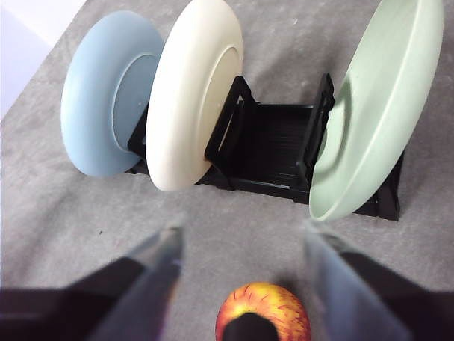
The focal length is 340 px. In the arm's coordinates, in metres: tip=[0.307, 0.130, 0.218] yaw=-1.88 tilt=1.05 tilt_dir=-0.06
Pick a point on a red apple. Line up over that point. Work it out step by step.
Red apple: at (263, 310)
Going straight down, the gripper lands at: (336, 321)
Gap right in the image ≈ -0.044 m
Gap up in the image ≈ 0.000 m
Image right, in the arm's axes = (cos(yaw), sin(yaw)) = (cos(-1.88), sin(-1.88)) = (-0.304, -0.953)
Image up, in the arm's axes = (-sin(yaw), cos(yaw)) = (0.953, -0.304)
Move = gap right * image right + gap up * image up = -0.044 * (-0.304, -0.953) + 0.000 * (0.953, -0.304) = (0.013, 0.042) m
New position = tip + move = (0.307, 0.130) + (0.013, 0.042) = (0.320, 0.172) m
Distance to move = sqrt(0.013^2 + 0.042^2) = 0.044 m
Lined up before moving (within 0.02 m)? 0.044 >= 0.02, so no
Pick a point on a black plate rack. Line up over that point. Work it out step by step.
Black plate rack: at (272, 150)
Going straight down, the gripper lands at: (336, 321)
Gap right in the image ≈ -0.044 m
Gap up in the image ≈ 0.183 m
Image right, in the arm's axes = (cos(yaw), sin(yaw)) = (cos(-1.88), sin(-1.88)) = (-0.304, -0.953)
Image up, in the arm's axes = (-sin(yaw), cos(yaw)) = (0.953, -0.304)
Move = gap right * image right + gap up * image up = -0.044 * (-0.304, -0.953) + 0.183 * (0.953, -0.304) = (0.188, -0.014) m
New position = tip + move = (0.307, 0.130) + (0.188, -0.014) = (0.495, 0.116) m
Distance to move = sqrt(0.188^2 + (-0.014)^2) = 0.189 m
Lined up before moving (within 0.02 m)? 0.189 >= 0.02, so no
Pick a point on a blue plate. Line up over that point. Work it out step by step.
Blue plate: at (101, 94)
Going straight down, the gripper lands at: (336, 321)
Gap right in the image ≈ -0.169 m
Gap up in the image ≈ 0.185 m
Image right, in the arm's axes = (cos(yaw), sin(yaw)) = (cos(-1.88), sin(-1.88)) = (-0.304, -0.953)
Image up, in the arm's axes = (-sin(yaw), cos(yaw)) = (0.953, -0.304)
Move = gap right * image right + gap up * image up = -0.169 * (-0.304, -0.953) + 0.185 * (0.953, -0.304) = (0.228, 0.105) m
New position = tip + move = (0.307, 0.130) + (0.228, 0.105) = (0.535, 0.235) m
Distance to move = sqrt(0.228^2 + 0.105^2) = 0.251 m
Lined up before moving (within 0.02 m)? 0.251 >= 0.02, so no
